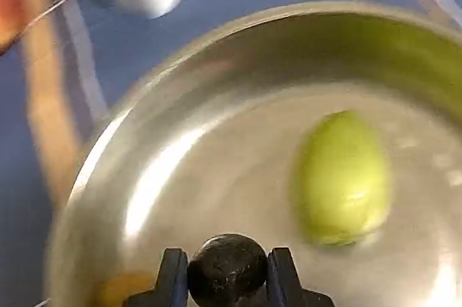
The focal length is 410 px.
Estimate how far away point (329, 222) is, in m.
0.147
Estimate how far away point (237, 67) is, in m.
0.202
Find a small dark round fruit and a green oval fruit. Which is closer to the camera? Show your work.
Small dark round fruit: at (227, 274), depth ≈ 11.4 cm
Green oval fruit: at (344, 187), depth ≈ 14.5 cm
Comparison: 11.4 < 14.5
Answer: small dark round fruit
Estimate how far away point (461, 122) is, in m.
0.166
